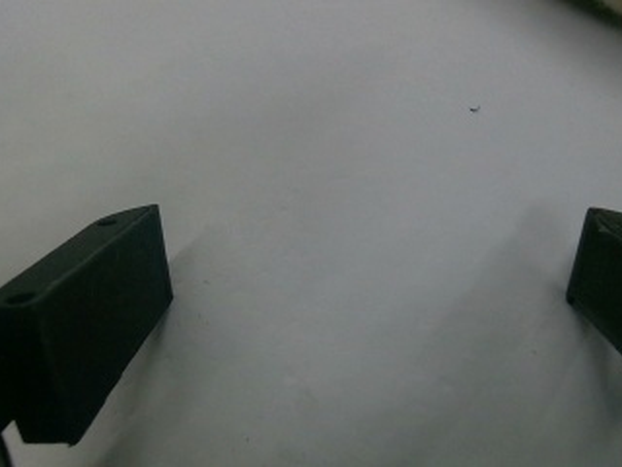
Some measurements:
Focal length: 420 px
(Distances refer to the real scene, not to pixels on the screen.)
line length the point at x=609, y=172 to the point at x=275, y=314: 3.8 inches
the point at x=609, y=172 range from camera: 4.3 inches
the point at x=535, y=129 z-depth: 4.5 inches
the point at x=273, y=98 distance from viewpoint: 4.8 inches
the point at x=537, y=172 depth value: 4.3 inches
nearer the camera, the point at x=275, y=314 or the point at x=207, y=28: the point at x=275, y=314
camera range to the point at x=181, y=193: 4.4 inches
